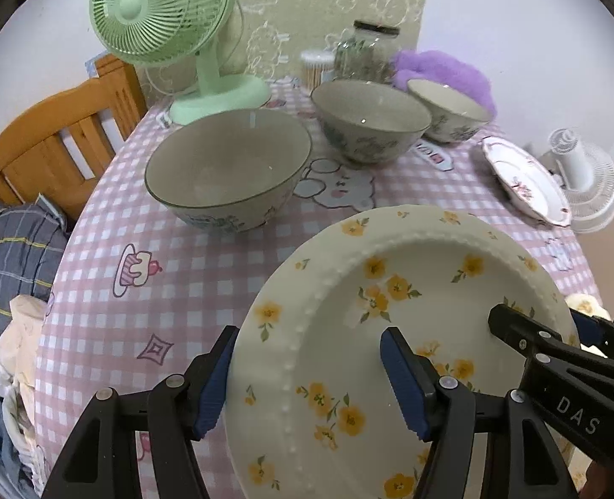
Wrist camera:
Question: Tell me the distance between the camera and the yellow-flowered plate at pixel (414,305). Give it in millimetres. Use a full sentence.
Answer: Along the camera's viewing axis, the yellow-flowered plate at pixel (414,305) is 134 millimetres out.

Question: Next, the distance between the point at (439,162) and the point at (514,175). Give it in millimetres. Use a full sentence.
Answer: Measured point to point, the point at (439,162) and the point at (514,175) are 141 millimetres apart.

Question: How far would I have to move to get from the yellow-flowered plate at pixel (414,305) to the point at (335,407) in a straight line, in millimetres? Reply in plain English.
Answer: Straight-line distance, the yellow-flowered plate at pixel (414,305) to the point at (335,407): 70 millimetres.

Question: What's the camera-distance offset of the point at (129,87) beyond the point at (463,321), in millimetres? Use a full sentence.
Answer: The extra depth of the point at (129,87) over the point at (463,321) is 218 millimetres.

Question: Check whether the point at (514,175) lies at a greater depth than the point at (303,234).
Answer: Yes

